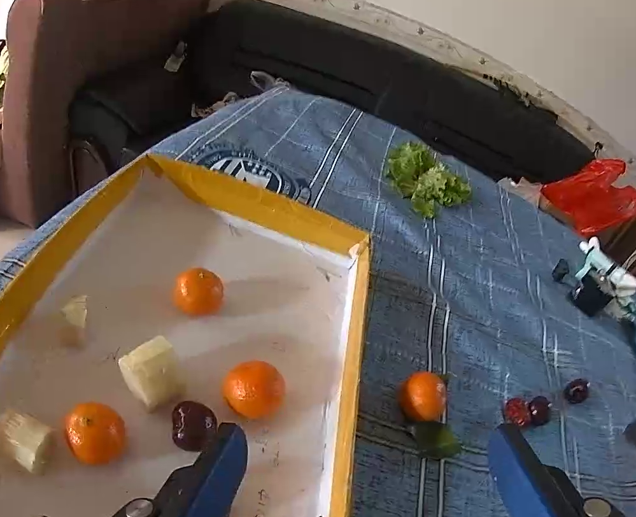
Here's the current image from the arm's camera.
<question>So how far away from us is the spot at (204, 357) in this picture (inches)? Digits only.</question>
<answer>9.8</answer>
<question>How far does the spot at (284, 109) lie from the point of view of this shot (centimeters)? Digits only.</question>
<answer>61.9</answer>
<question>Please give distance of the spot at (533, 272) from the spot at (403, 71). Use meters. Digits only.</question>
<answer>1.188</answer>
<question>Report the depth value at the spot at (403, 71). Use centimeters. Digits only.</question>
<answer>141.1</answer>
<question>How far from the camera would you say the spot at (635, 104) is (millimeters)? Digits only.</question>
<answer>1309</answer>
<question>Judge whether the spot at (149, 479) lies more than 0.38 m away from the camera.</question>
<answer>No.</answer>
